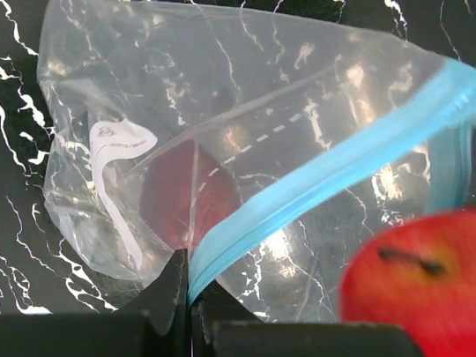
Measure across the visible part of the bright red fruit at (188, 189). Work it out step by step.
Real size ≈ 7.9 cm
Opposite edges: (150, 225), (218, 162)
Apparent size = sqrt((218 - 150)^2 + (225 - 162)^2) = 93 px
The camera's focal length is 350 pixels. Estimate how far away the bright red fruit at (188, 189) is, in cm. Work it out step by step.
Depth = focal length * real size / apparent size = 350 * 7.9 / 93 = 29.7 cm
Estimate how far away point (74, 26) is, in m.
0.276
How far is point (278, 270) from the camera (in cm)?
33.0
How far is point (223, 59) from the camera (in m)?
0.283
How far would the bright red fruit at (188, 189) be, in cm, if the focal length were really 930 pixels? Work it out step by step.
Depth = focal length * real size / apparent size = 930 * 7.9 / 93 = 79.0 cm
